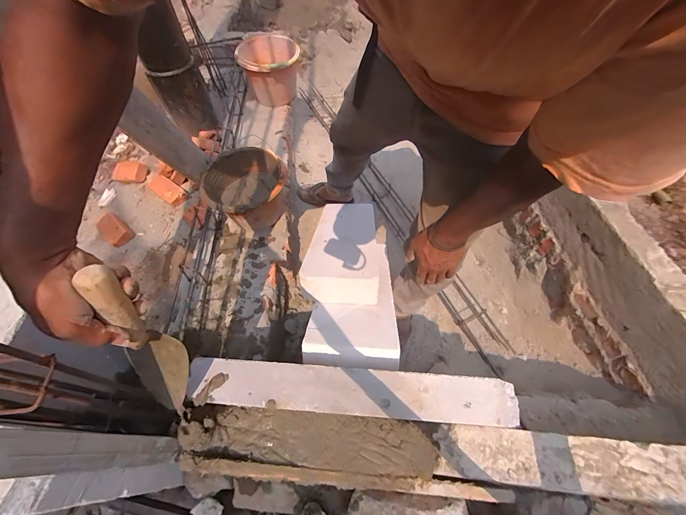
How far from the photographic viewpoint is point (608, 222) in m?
0.707

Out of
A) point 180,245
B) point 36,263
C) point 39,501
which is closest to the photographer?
point 36,263

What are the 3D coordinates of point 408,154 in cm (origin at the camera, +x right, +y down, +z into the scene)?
(32.8, -51.6, 143.8)

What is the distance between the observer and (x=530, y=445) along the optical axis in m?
0.474

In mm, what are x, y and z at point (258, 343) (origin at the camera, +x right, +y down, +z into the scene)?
(-218, 222, 743)

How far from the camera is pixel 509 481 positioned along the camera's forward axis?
45.3 centimetres

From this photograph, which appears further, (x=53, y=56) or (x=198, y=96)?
(x=198, y=96)

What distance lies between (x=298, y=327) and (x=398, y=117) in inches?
27.03

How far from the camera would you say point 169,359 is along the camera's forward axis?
424 mm

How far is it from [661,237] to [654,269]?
267 millimetres

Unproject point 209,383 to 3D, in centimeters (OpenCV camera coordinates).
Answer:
(-23.6, 22.1, 50.7)

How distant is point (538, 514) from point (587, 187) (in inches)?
29.28

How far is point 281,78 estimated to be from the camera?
1.177 metres

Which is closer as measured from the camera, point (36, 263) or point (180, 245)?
point (36, 263)

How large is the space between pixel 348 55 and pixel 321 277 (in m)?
1.778

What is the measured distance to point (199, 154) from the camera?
3.021 ft

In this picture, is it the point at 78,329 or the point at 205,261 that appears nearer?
the point at 78,329

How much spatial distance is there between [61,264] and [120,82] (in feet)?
0.611

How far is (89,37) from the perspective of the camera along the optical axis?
24.7 cm

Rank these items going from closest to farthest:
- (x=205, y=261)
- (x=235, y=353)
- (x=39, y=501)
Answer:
1. (x=39, y=501)
2. (x=235, y=353)
3. (x=205, y=261)

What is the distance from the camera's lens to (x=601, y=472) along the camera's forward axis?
0.454m

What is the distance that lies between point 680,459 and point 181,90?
1713 millimetres

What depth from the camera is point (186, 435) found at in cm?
47.8
